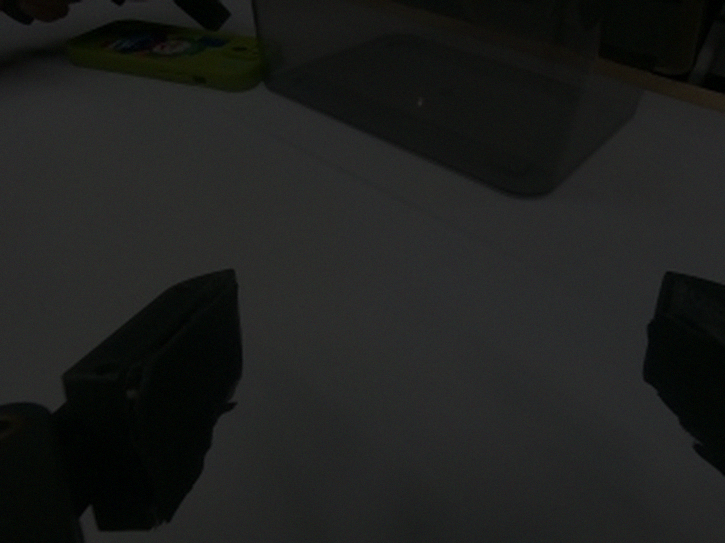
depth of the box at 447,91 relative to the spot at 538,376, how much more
0.073 m
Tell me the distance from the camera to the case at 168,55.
0.370 m
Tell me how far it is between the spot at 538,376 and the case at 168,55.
0.345 m
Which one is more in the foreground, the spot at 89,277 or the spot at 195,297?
the spot at 195,297
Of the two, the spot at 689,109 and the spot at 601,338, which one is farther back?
the spot at 689,109
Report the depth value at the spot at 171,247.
0.230 m
